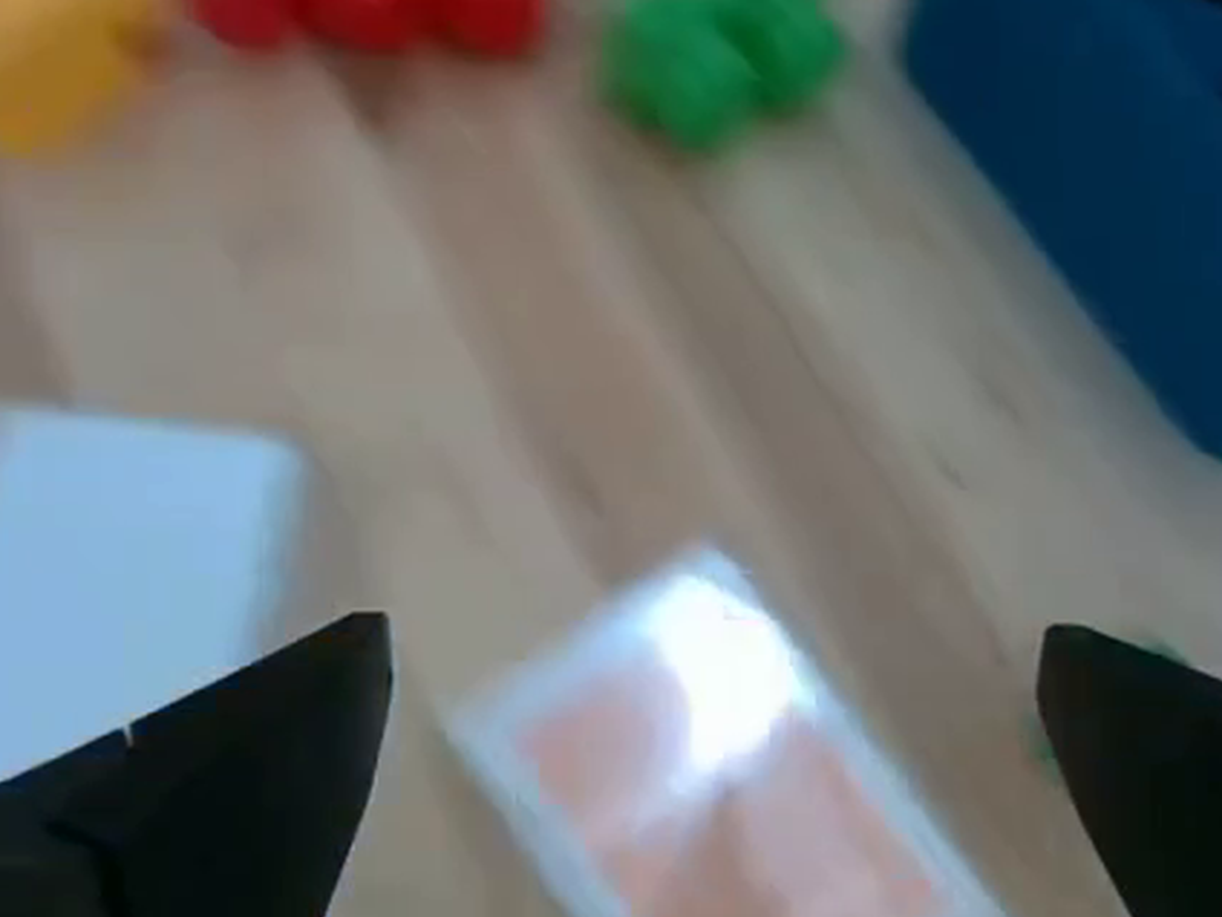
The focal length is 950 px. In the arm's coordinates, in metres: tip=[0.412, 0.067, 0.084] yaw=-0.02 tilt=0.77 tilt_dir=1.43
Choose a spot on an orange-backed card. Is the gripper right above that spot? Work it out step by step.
Orange-backed card: at (756, 872)
Where the gripper would land: (643, 756)
Error right in the image: about 0.021 m
Error up in the image: about -0.021 m
Image right, in the arm's axes = (cos(yaw), sin(yaw)) = (cos(-0.02), sin(-0.02)) = (1.000, -0.020)
Image up, in the arm's axes = (-sin(yaw), cos(yaw)) = (0.020, 1.000)
Move = error right * image right + error up * image up = 0.021 * (1.000, -0.020) + (-0.021) * (0.020, 1.000) = (0.021, -0.021) m
Goal = tip + move = (0.412, 0.067) + (0.021, -0.021) = (0.433, 0.046) m
Length of the move = sqrt(0.021^2 + (-0.021)^2) = 0.030 m
Lined up (within 0.02 m)? 0.030 >= 0.02, so no
